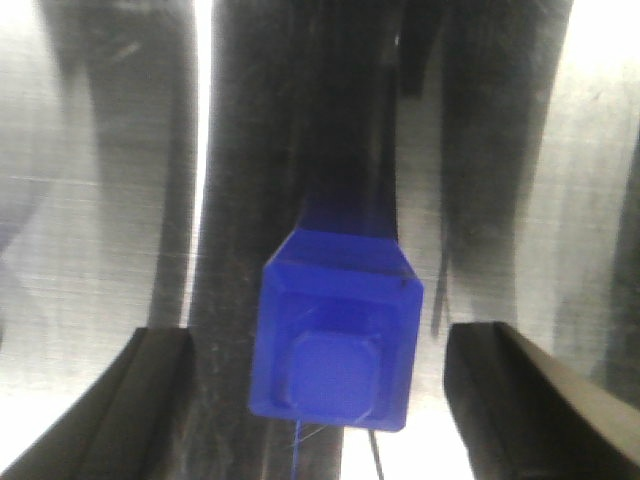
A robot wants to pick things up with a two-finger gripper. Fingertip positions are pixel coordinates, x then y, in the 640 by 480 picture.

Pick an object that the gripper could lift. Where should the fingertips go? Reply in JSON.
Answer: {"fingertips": [[234, 304], [443, 338]]}

